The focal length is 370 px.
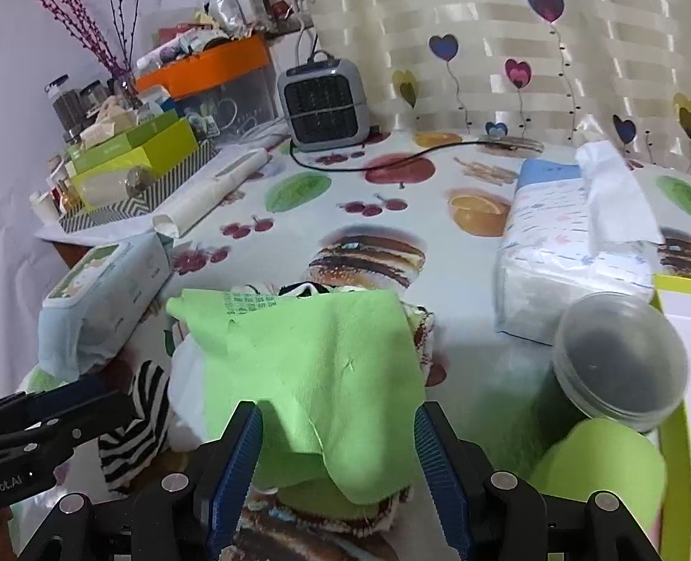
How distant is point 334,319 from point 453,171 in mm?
314

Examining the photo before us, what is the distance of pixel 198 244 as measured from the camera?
38.3cm

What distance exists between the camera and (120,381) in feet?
0.82

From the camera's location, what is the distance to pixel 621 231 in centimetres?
14.1

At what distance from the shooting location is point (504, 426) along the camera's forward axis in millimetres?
167

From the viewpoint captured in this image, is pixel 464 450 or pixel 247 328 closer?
pixel 464 450

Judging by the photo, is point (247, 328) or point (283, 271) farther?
point (283, 271)

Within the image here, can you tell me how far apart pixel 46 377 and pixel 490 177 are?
20.41 inches

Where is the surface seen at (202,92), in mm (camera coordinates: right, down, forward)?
(-283, -391, 634)

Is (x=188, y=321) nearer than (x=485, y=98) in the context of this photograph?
Yes

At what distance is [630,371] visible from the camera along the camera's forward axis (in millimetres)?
112

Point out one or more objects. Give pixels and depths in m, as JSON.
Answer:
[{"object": "green cloth", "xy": [320, 372], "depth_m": 0.127}]

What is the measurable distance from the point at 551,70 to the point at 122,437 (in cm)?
68.7

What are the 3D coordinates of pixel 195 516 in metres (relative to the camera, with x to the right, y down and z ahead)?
(-0.033, 0.051, 0.063)

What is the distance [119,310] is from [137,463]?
0.15m

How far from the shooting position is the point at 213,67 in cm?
58.0

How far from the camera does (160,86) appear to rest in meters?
0.62

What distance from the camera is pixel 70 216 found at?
641 mm
